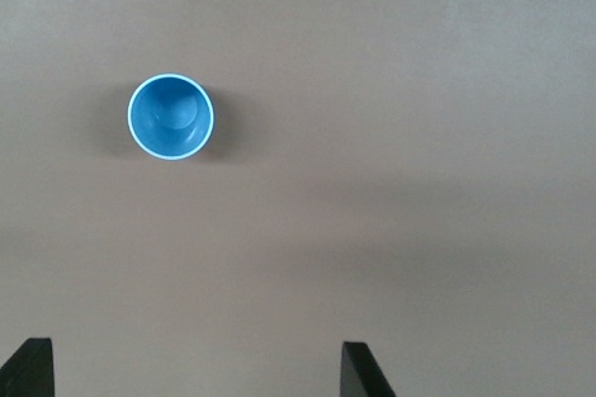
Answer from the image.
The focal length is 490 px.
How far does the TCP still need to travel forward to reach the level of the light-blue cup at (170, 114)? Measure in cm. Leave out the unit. 39.9
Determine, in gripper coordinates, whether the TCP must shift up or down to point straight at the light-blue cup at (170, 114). up
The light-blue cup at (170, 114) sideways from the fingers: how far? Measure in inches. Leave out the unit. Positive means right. -2.2
